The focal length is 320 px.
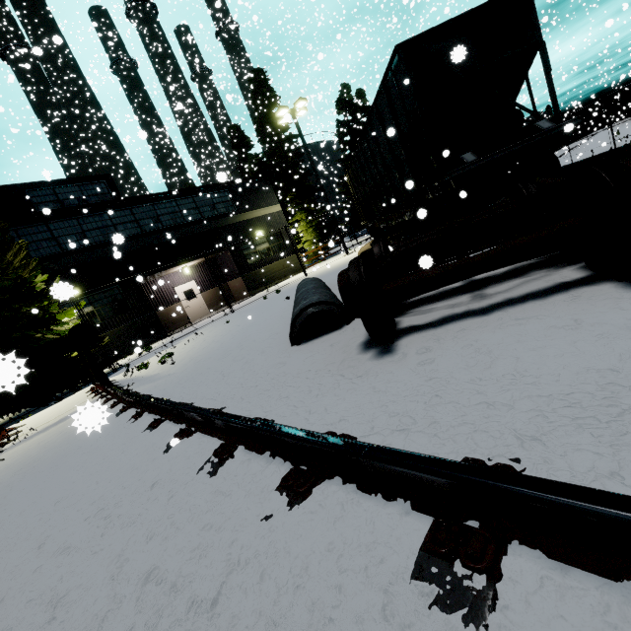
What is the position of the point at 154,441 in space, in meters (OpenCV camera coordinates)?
(-1.56, 1.22, 3.06)

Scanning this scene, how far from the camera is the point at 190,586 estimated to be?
134 centimetres

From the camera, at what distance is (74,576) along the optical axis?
171 cm

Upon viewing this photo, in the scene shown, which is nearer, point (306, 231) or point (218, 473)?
point (218, 473)

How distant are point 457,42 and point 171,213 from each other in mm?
16965

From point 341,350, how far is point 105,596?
275 centimetres

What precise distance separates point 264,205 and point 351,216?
16919 mm

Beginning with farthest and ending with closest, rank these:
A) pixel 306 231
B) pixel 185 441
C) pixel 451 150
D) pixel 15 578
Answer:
1. pixel 306 231
2. pixel 451 150
3. pixel 185 441
4. pixel 15 578

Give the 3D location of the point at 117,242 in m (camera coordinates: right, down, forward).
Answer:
(-3.09, -1.15, 4.94)

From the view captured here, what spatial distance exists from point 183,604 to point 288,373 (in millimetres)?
2484

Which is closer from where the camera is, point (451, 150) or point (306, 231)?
point (451, 150)

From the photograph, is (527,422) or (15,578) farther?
(15,578)

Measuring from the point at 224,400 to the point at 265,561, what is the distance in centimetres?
215

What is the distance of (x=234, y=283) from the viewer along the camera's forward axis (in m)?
22.4

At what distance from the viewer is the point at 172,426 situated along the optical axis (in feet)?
10.6

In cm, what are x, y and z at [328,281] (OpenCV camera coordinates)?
(48, -122, 1135)

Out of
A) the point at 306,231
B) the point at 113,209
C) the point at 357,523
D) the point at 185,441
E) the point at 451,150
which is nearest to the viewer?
the point at 357,523

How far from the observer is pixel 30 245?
47.4 feet

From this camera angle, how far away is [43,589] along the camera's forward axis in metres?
1.72

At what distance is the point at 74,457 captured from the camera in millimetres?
3652

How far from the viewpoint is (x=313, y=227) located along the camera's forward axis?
28531 mm

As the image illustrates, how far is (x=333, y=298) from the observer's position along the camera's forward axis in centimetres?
534

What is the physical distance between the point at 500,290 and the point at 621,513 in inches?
123
